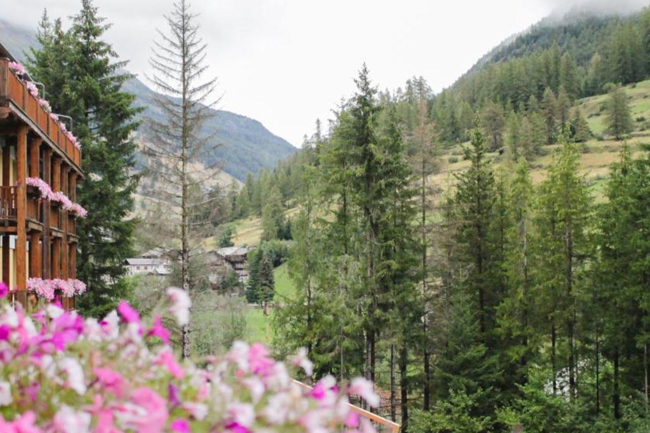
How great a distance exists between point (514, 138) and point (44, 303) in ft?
257

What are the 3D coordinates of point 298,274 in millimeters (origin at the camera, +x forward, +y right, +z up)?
(33728, -1055, -2289)

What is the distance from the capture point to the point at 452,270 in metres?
34.7

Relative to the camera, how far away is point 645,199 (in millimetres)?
30884

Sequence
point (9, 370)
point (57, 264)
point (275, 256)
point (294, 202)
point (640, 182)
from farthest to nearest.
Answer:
point (275, 256) → point (294, 202) → point (640, 182) → point (57, 264) → point (9, 370)

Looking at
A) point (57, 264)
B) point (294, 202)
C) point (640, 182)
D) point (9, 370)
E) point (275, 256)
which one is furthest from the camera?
point (275, 256)

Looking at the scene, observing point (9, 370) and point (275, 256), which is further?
point (275, 256)

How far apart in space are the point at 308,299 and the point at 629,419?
475 inches

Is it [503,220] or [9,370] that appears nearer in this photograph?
[9,370]

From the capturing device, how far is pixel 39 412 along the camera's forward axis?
5.37 ft

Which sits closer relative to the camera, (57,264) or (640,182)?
(57,264)

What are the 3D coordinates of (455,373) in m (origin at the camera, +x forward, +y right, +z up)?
(32.86, 4.94, -5.99)

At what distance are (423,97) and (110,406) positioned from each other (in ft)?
127

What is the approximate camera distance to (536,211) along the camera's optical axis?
35.2 m

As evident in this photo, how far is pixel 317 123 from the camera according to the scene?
1658 inches

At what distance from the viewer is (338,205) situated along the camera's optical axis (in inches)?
1287

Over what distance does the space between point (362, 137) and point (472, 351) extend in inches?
353

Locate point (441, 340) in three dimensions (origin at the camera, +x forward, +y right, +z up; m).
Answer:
(32.77, 4.39, -4.73)

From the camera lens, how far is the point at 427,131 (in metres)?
37.0

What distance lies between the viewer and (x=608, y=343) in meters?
32.6

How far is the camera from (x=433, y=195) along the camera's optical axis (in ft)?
122

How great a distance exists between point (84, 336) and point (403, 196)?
3057 centimetres

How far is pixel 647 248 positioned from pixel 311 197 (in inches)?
488
